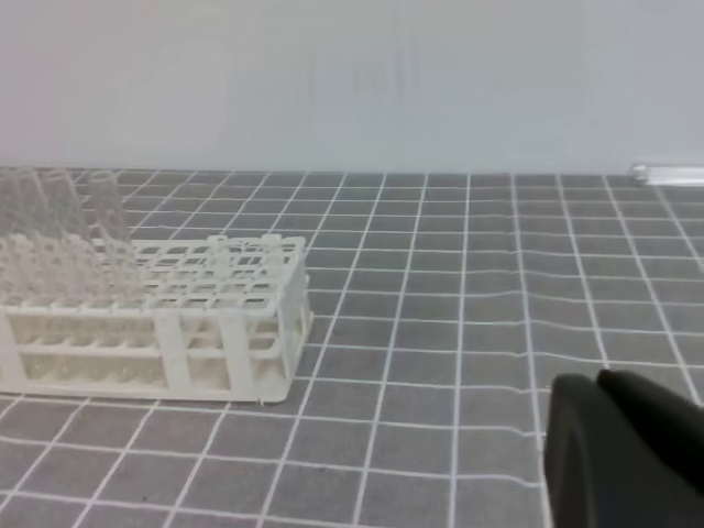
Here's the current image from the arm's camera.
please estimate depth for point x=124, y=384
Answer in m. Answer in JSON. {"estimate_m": 0.438}
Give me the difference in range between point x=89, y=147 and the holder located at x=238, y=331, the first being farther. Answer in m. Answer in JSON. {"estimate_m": 0.481}
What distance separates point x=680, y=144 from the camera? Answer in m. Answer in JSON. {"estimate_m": 0.719}
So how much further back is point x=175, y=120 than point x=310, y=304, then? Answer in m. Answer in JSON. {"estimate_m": 0.301}
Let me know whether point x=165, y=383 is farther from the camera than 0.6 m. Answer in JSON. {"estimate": false}
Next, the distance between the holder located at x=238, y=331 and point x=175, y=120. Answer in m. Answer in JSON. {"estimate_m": 0.514}
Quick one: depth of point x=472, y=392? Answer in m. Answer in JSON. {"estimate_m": 0.426}
